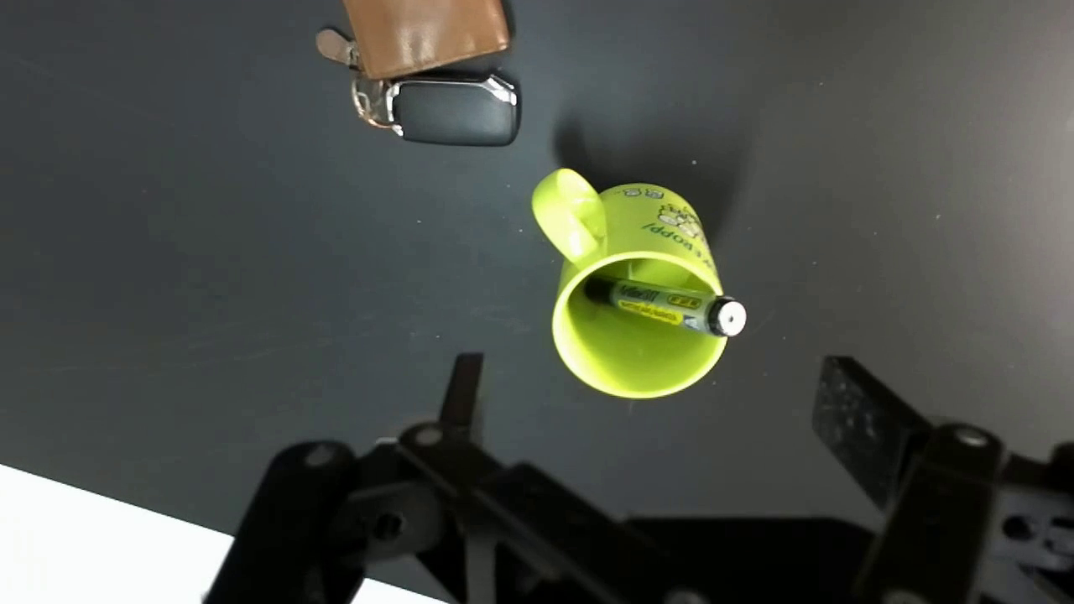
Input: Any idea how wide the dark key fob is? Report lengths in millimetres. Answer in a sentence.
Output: A grasp on the dark key fob requires a jaw opening of about 35 millimeters.
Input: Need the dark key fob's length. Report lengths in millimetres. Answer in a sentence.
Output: At full length, the dark key fob measures close to 74 millimeters.
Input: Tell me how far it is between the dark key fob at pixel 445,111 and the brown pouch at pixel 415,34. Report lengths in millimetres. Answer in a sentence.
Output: As the crow flies, the dark key fob at pixel 445,111 to the brown pouch at pixel 415,34 is 44 millimeters.
